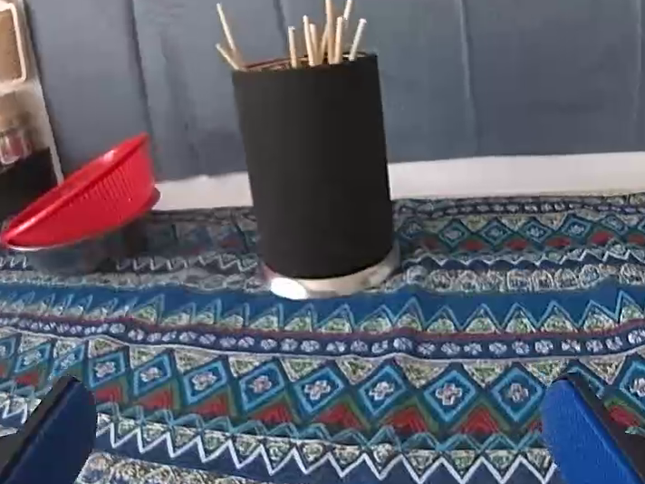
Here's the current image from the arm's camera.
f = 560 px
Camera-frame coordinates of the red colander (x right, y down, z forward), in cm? (-17.4, -2.8, 46.2)
